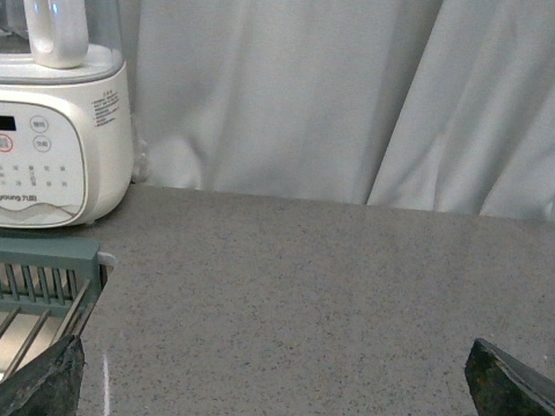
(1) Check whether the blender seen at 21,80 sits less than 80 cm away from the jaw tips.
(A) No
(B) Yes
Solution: (B) Yes
